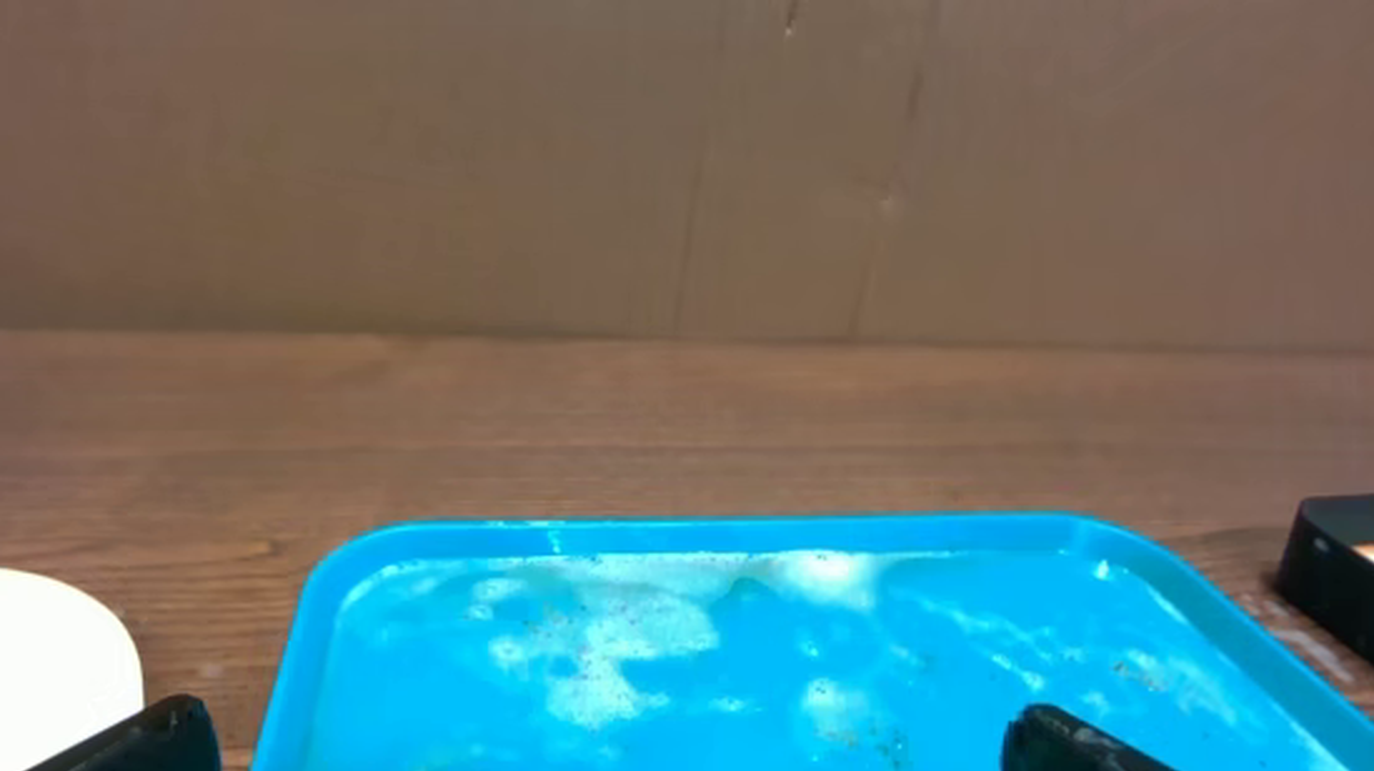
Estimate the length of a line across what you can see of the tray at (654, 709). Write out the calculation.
Physical size ≈ 41.2 cm
Edge pixels: (267, 710), (1346, 703)
Size in the image = √((1346 - 267)² + (710 - 703)²) = 1079 px
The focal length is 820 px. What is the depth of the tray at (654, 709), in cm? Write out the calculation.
Distance from the camera = focal length · physical size / size in the image = 820 · 41.2 / 1079 = 31.3 cm
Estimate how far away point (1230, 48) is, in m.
0.566
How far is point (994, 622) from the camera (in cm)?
36.7
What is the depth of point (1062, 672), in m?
0.343
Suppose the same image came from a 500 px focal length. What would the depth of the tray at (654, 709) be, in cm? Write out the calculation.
Distance from the camera = focal length · physical size / size in the image = 500 · 41.2 / 1079 = 19.1 cm
